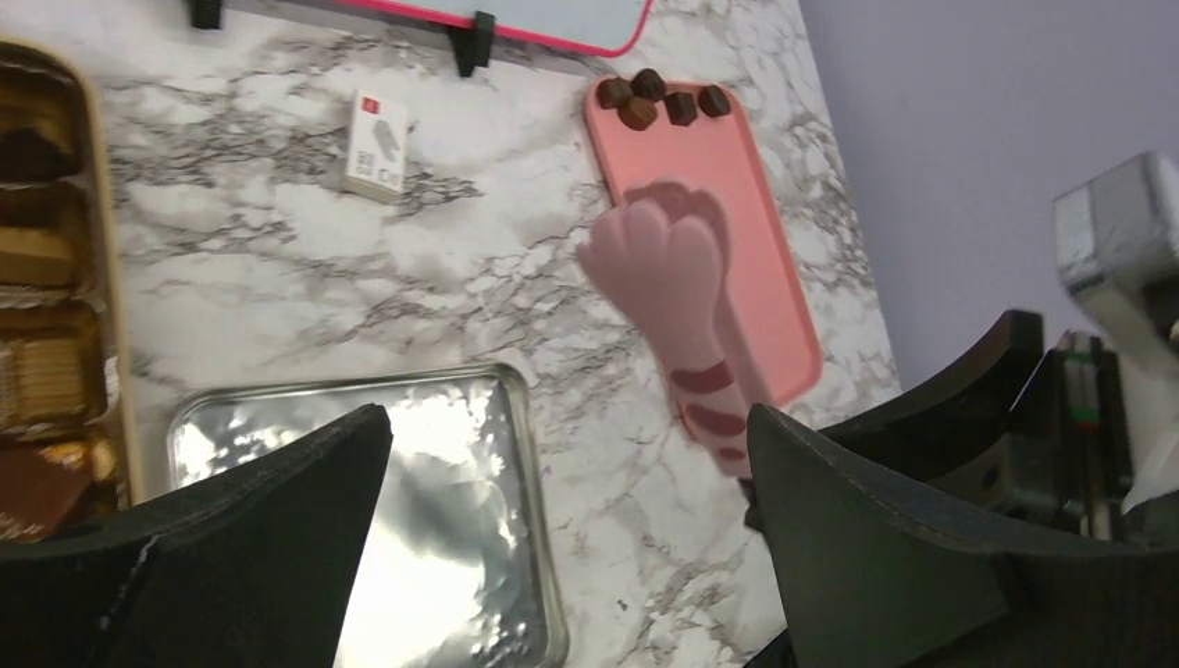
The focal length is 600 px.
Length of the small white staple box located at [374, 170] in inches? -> 2.3
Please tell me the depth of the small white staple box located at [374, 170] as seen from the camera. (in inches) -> 12.8
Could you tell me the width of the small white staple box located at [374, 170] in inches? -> 1.2
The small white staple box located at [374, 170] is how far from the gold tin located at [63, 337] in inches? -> 6.3
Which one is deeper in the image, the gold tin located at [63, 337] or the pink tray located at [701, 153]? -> pink tray
